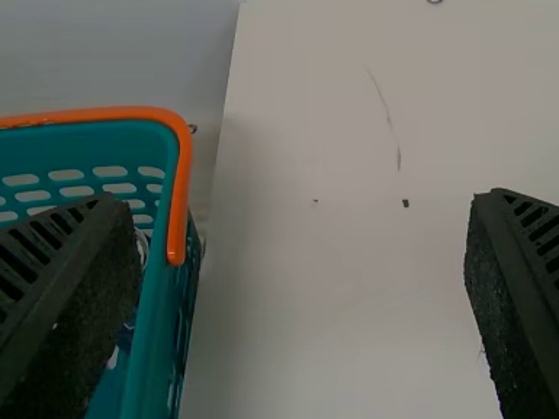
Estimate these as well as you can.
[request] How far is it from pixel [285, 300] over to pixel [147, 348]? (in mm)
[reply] approx. 97 mm
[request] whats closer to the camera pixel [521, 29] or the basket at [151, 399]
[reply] the basket at [151, 399]
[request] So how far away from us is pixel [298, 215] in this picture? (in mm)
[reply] approx. 366 mm
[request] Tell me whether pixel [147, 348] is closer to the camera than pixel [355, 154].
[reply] yes
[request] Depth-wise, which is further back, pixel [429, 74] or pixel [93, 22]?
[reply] pixel [93, 22]
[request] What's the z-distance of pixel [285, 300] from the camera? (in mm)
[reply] approx. 337 mm
